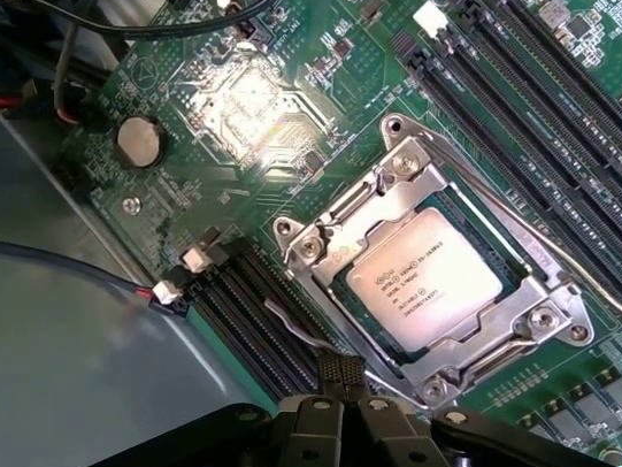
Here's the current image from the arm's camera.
From this photo, how wide is the small square silver cpu near column 424, row 281?
4.2 centimetres.
